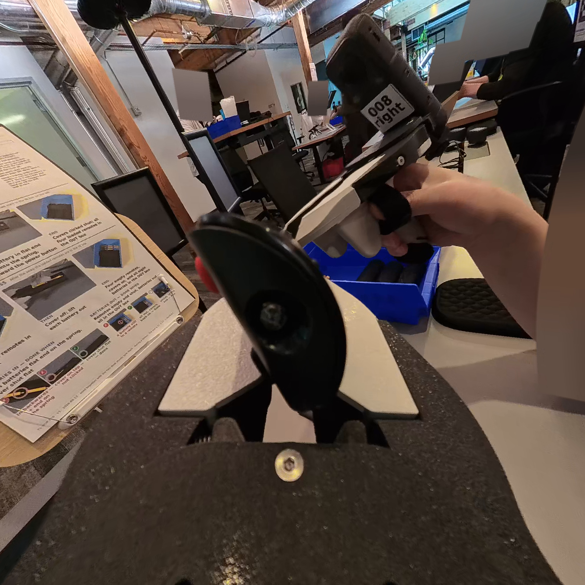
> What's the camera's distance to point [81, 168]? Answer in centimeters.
328.1
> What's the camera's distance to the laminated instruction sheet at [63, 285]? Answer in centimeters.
36.5
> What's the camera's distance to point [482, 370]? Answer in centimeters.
34.7
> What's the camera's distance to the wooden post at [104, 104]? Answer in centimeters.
231.2
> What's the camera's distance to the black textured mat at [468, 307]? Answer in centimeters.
41.7
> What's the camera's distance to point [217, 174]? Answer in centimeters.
99.5
